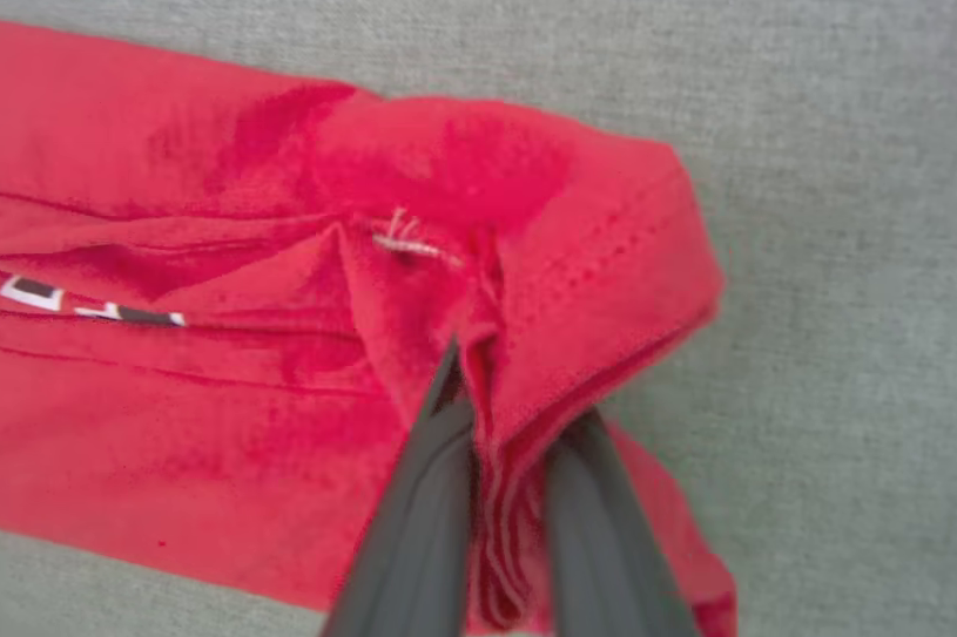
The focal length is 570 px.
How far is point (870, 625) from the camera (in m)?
0.128
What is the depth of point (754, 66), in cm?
12.8
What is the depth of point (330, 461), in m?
0.144
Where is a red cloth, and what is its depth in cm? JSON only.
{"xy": [47, 149], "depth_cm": 15.0}
